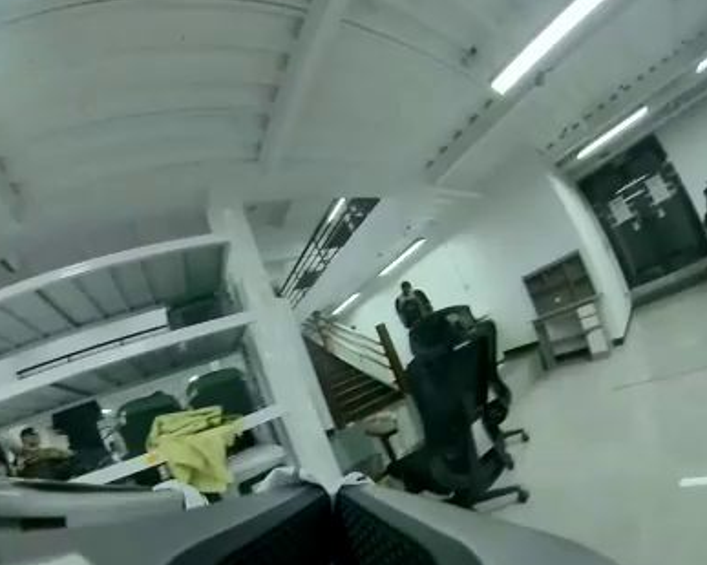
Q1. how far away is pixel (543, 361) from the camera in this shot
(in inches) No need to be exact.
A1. 127 inches

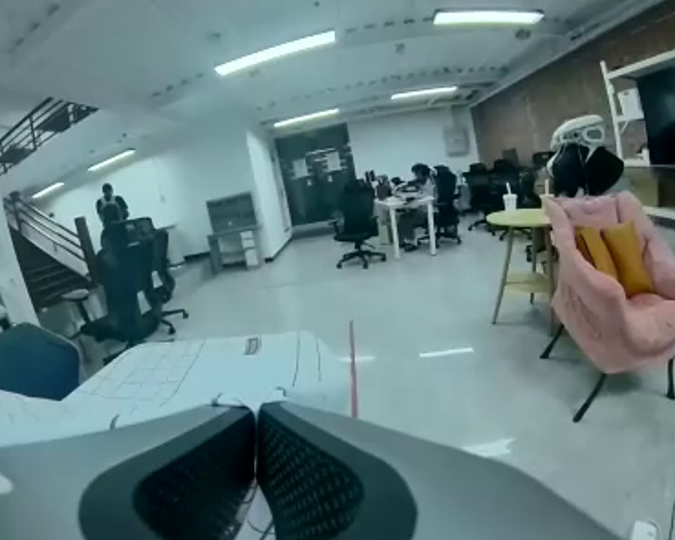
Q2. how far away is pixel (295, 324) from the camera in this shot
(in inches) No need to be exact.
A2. 91 inches

